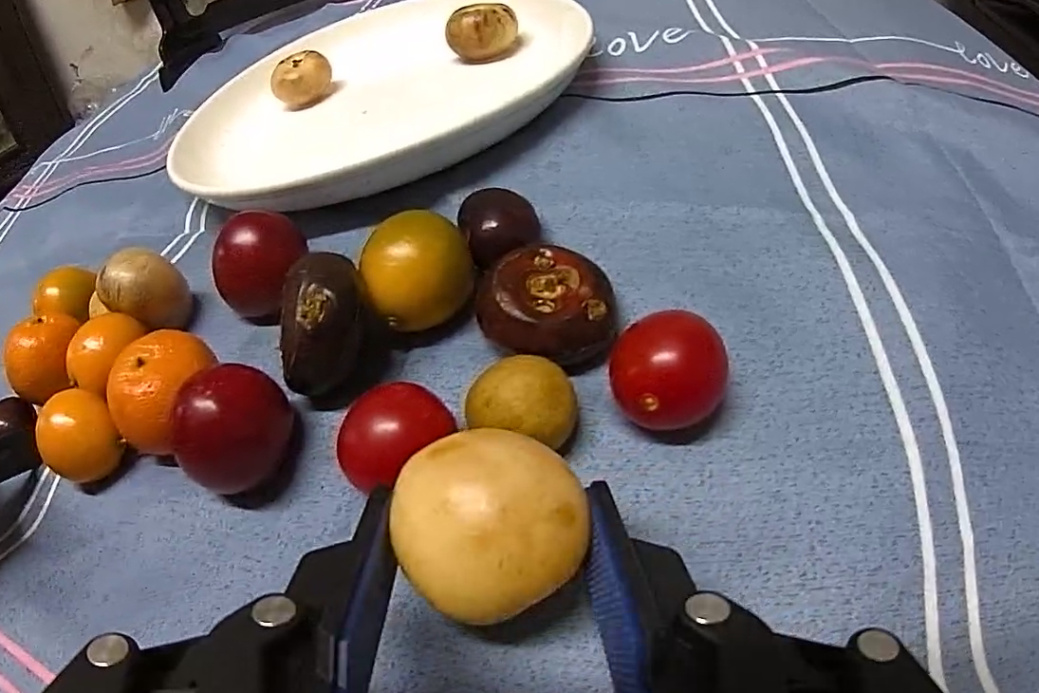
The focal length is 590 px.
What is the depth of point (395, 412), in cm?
14.3
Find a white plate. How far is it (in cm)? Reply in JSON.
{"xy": [403, 111], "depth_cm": 30.5}
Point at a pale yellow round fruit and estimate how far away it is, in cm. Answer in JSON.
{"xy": [139, 283], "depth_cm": 20.3}
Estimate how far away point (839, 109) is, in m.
0.226
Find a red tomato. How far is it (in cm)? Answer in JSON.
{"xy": [667, 368], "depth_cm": 13.5}
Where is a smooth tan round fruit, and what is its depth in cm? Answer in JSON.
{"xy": [488, 510], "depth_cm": 9.5}
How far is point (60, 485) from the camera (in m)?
0.185
